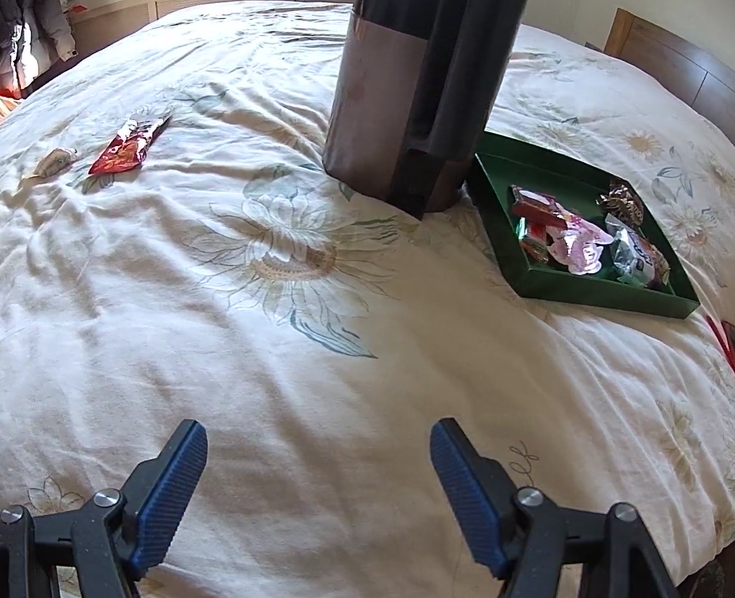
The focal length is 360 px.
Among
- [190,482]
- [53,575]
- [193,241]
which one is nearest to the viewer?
[53,575]

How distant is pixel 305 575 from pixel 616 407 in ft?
0.722

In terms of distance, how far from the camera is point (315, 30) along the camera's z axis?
0.721 metres

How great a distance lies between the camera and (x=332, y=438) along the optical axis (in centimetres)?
15.7

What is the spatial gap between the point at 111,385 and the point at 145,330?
3.9 centimetres

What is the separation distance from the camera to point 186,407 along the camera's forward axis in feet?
0.490

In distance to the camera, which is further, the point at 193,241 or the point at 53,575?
the point at 193,241

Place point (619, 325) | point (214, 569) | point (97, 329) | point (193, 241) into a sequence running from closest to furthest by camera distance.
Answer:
point (214, 569) → point (97, 329) → point (193, 241) → point (619, 325)

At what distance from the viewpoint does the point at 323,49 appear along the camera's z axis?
598 millimetres

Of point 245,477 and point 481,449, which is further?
point 481,449

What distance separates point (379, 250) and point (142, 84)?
0.490 meters

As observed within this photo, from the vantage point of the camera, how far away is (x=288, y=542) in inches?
5.17

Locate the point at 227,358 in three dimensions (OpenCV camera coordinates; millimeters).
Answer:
(-70, 29, 171)

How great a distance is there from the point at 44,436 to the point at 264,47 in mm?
732

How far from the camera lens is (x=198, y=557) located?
115mm

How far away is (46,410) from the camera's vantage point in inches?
5.01

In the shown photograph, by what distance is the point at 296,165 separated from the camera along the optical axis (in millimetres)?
322

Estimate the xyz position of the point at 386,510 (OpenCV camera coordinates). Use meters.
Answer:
(0.011, 0.096, 0.148)

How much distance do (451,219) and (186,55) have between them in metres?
0.600

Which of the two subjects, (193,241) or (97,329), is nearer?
(97,329)

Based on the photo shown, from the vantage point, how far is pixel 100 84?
0.433m

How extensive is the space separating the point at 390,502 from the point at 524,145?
0.428 meters

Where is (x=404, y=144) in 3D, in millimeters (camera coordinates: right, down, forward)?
(32, -123, 272)
